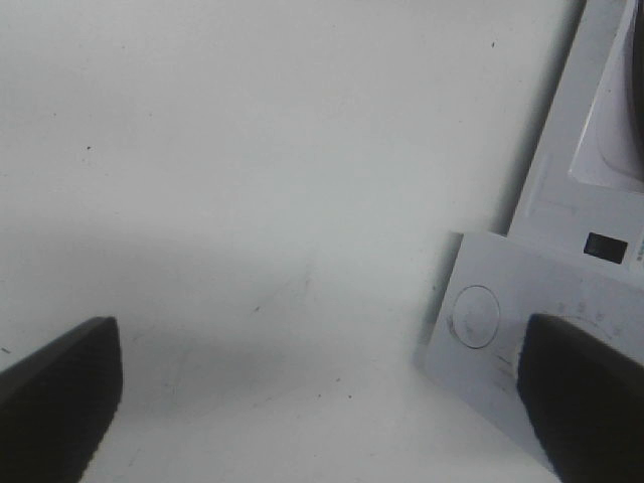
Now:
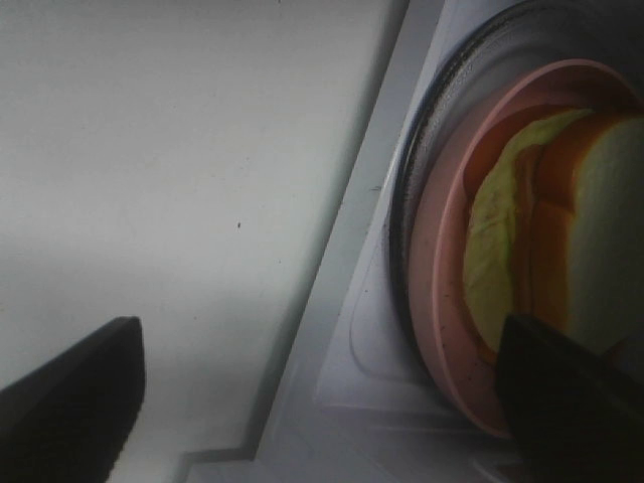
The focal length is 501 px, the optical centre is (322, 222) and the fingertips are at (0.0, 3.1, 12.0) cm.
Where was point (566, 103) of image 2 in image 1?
out of view
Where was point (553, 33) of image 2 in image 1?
out of view
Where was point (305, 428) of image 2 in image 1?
[564, 197]
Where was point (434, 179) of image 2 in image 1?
out of view
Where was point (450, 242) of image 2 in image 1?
out of view
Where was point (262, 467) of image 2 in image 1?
[521, 237]
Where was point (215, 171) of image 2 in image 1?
out of view
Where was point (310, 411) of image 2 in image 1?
[566, 182]
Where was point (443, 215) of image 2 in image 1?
out of view
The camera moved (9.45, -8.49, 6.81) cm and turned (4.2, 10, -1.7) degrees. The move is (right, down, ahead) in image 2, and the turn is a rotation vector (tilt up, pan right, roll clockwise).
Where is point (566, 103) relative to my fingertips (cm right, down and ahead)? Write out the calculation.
Same point in image 1: out of view, so can't triangulate
Depth ≈ 29.9 cm
Right of the camera ≈ 14.4 cm
Down from the camera ≈ -7.0 cm
Offset = (right, down, depth) - fingertips = (14.4, -7.0, 29.9) - (0.0, 3.1, 12.0) = (14.4, -10.1, 17.9) cm
Between the fingers? no
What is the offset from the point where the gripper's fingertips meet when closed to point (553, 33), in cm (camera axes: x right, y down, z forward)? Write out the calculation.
Same point in image 1: out of view, so can't triangulate
Depth ≈ 30.2 cm
Right of the camera ≈ 13.8 cm
Down from the camera ≈ -11.2 cm
Offset = (right, down, depth) - fingertips = (13.8, -11.2, 30.2) - (0.0, 3.1, 12.0) = (13.8, -14.3, 18.2) cm
Between the fingers? no
